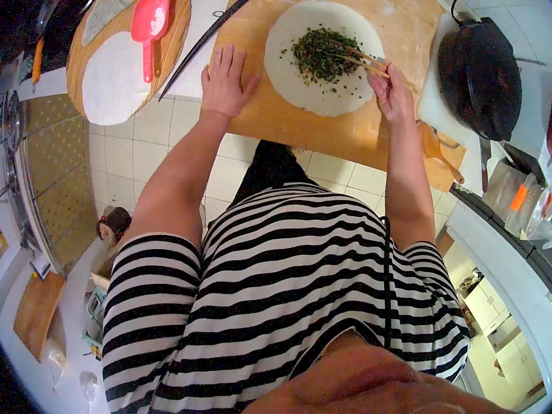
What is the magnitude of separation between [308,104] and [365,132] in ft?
0.485

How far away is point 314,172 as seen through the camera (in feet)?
4.189

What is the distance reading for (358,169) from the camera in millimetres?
1318

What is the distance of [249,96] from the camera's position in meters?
0.386

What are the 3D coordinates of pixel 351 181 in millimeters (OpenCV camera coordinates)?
(508, -171, 1368)

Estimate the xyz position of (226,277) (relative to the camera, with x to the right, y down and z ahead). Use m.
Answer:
(-0.042, 0.058, 0.166)

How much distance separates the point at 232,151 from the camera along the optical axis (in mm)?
1147

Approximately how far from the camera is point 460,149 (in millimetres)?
434

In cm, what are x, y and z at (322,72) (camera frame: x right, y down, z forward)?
(8.9, -27.3, 36.3)

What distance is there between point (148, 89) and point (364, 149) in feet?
1.753

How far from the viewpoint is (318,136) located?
447 millimetres

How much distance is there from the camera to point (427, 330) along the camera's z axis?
142 millimetres

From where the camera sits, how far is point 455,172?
481mm

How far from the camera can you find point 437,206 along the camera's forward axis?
4.671 feet

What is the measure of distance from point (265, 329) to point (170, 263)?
4.12 inches
